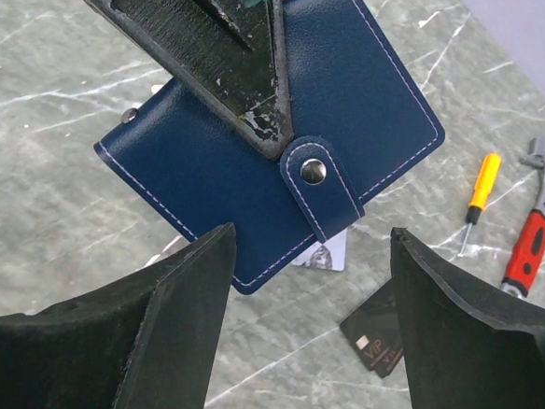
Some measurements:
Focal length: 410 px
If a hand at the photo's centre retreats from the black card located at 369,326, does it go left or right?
left
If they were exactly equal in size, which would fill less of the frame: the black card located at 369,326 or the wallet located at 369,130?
the black card
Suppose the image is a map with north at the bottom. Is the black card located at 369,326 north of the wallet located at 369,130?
yes
